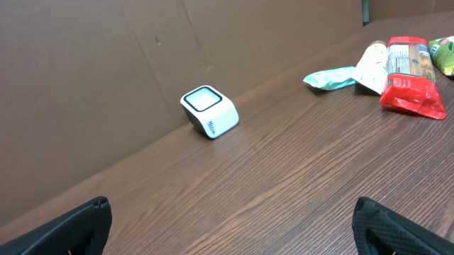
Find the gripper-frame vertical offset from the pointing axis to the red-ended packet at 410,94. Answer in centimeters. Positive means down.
3.9

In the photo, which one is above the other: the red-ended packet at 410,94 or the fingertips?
the red-ended packet at 410,94

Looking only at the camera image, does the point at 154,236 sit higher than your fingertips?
no

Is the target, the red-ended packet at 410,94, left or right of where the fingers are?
right

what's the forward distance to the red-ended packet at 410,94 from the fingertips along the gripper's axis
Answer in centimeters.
28.0

